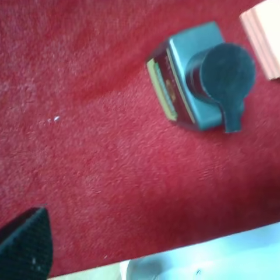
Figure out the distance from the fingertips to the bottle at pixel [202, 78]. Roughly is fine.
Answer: 0.09 meters away.
